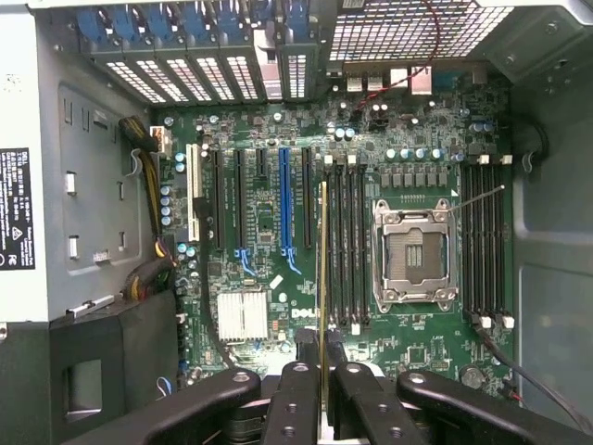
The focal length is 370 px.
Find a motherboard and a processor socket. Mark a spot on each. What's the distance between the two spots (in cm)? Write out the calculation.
Motherboard: pixel (412, 167), depth ≈ 33.2 cm
Processor socket: pixel (414, 268), depth ≈ 33.1 cm
Difference across the image ≈ 9.2 cm
Depth difference = 33.2 − 33.1 = 0.1 cm
Straight-line distance = √(difference across the image² + depth difference²) = √(9.2² + 0.1²) = 9.2 cm
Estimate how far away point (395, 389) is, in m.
0.101
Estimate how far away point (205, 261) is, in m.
0.329
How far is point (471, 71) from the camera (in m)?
0.312
